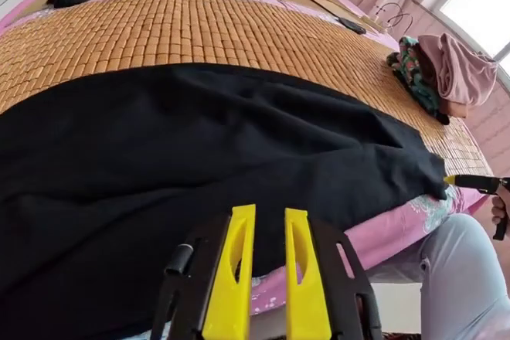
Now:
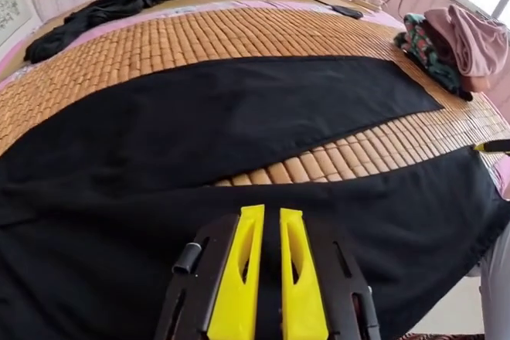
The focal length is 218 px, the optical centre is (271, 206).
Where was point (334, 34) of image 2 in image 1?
[331, 40]
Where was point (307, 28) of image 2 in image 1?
[307, 30]
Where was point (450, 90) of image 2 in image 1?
[427, 110]
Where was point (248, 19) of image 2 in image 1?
[256, 11]
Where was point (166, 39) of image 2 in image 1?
[179, 12]
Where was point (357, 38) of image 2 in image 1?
[351, 49]
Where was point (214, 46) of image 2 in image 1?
[218, 27]
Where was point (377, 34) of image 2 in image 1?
[372, 50]
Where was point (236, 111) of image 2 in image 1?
[220, 77]
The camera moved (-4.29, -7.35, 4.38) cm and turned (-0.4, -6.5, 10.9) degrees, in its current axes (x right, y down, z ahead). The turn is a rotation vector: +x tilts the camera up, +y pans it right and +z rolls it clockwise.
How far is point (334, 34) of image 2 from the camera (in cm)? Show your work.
Match in image 1: (331, 40)
Lens distortion: too large to triangulate
Estimated depth ≈ 57.9 cm
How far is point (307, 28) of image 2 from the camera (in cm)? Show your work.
Match in image 1: (307, 30)
Lens distortion: too large to triangulate
Estimated depth ≈ 56.5 cm
